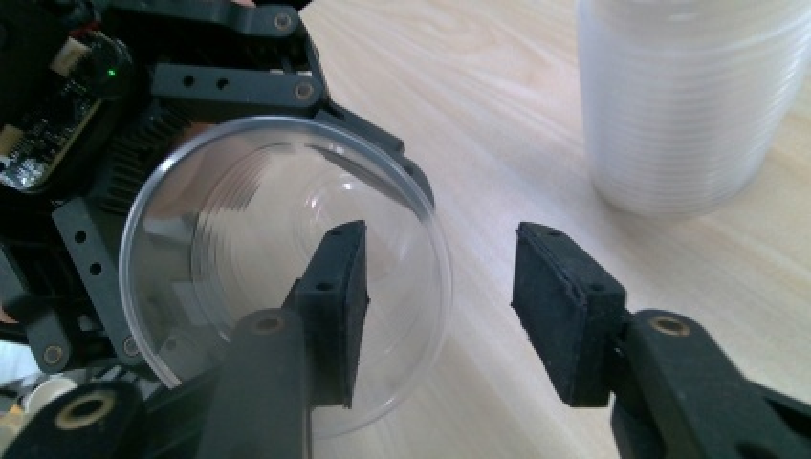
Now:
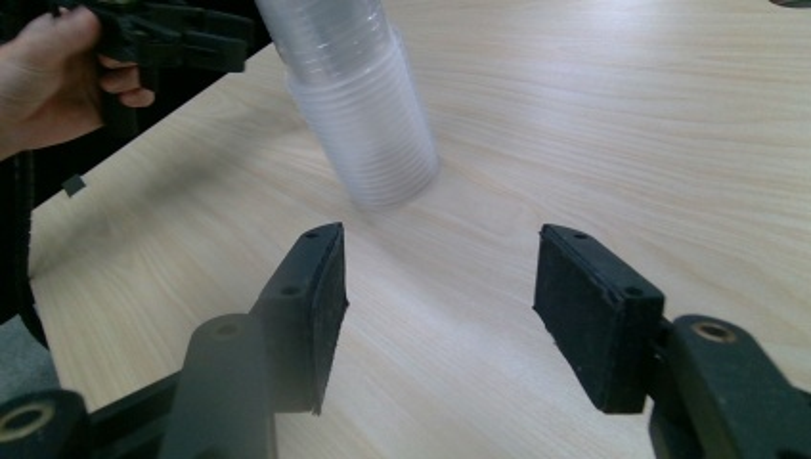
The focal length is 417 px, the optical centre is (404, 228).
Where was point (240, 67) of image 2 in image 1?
out of view
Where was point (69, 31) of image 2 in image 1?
out of view
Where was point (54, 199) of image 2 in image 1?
hidden
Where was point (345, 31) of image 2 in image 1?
out of view
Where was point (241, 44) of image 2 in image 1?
out of view
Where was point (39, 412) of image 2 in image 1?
on the gripper
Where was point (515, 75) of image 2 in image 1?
out of view
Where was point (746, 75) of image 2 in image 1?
out of view
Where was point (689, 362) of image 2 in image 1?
on the gripper
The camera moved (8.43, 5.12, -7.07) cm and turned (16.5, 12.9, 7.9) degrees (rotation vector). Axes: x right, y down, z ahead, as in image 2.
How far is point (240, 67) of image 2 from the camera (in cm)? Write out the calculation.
Match in image 1: out of view, so can't triangulate
Estimated depth ≈ 31.2 cm
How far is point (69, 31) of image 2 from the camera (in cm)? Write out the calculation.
Match in image 1: out of view, so can't triangulate
Estimated depth ≈ 27.4 cm
